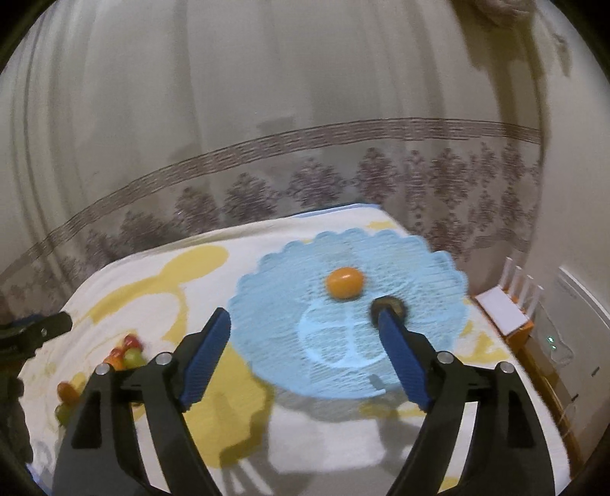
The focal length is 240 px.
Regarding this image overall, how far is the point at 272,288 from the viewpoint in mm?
257

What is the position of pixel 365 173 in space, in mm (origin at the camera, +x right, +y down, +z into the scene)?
(152, -185, 531)

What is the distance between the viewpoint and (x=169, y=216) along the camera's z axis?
52.8 centimetres

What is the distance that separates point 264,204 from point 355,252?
0.33 meters

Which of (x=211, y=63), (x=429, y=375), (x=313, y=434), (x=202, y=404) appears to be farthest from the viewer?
(x=211, y=63)

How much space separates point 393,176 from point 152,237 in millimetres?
654

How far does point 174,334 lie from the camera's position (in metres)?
0.26

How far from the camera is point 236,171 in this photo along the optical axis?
499 mm

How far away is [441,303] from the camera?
18.5 centimetres

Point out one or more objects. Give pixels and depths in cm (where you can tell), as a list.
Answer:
- wooden stand [520, 337]
- light blue lace-pattern basket [434, 306]
- dark brown fruit [396, 304]
- orange fruit [344, 282]: 24.7 cm

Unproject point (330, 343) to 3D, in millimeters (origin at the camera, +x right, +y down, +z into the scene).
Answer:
(27, 89, 208)

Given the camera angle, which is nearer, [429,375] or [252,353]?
[429,375]

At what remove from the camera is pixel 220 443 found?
0.448ft

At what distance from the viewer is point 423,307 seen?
0.672 ft

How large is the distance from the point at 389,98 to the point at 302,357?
52.9 centimetres

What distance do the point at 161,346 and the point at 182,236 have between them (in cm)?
37.8

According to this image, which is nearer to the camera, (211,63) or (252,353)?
(252,353)

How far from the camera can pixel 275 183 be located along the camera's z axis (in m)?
0.53
